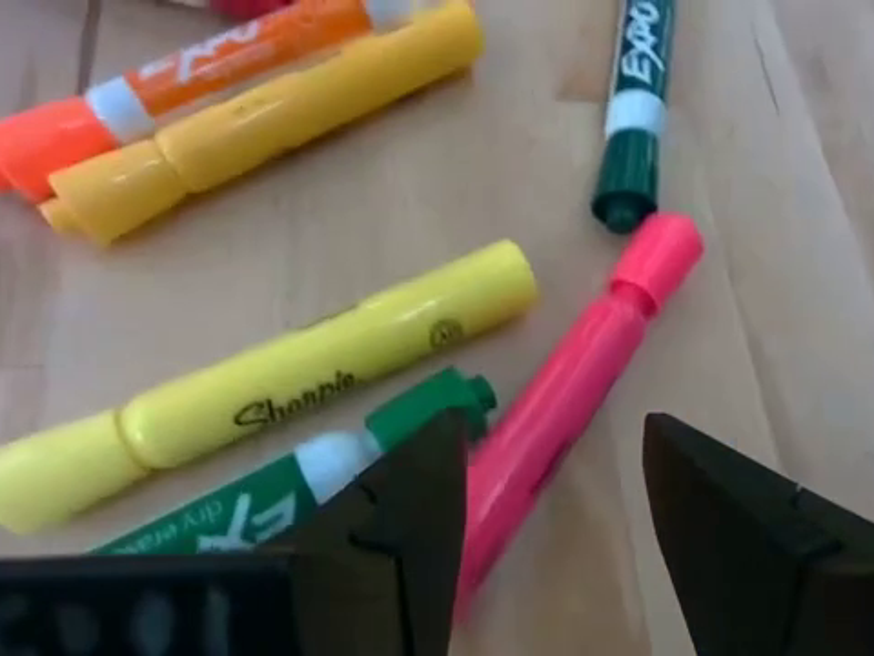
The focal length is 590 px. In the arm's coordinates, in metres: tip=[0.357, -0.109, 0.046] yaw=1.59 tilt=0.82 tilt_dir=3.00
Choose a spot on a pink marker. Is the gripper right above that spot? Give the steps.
Pink marker: at (579, 394)
Spot straight below the gripper: (536, 466)
Gap right in the picture: about 0.010 m
Gap up in the picture: about 0.018 m
Picture right, in the arm's axes = (cos(yaw), sin(yaw)) = (cos(1.59), sin(1.59)) = (-0.019, 1.000)
Picture up, in the arm's axes = (-sin(yaw), cos(yaw)) = (-1.000, -0.019)
Move = gap right * picture right + gap up * picture up = 0.010 * (-0.019, 1.000) + 0.018 * (-1.000, -0.019) = (-0.018, 0.010) m
Target = tip + move = (0.357, -0.109) + (-0.018, 0.010) = (0.339, -0.099) m
Distance to move = sqrt((-0.018)^2 + 0.010^2) = 0.021 m
Lined up (within 0.02 m)? 0.021 >= 0.02, so no
